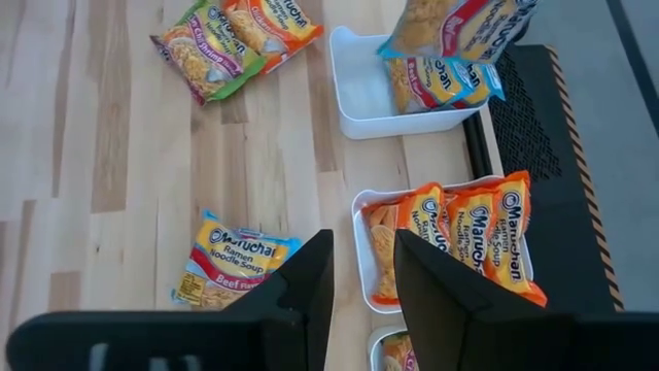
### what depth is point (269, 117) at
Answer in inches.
Roughly 19.3 inches from the viewpoint.

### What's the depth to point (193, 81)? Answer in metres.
0.468 metres.

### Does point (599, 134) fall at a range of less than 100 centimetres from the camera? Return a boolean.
False

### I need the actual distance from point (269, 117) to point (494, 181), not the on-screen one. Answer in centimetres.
Roughly 31.7 centimetres.

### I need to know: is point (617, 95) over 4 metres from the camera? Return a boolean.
False

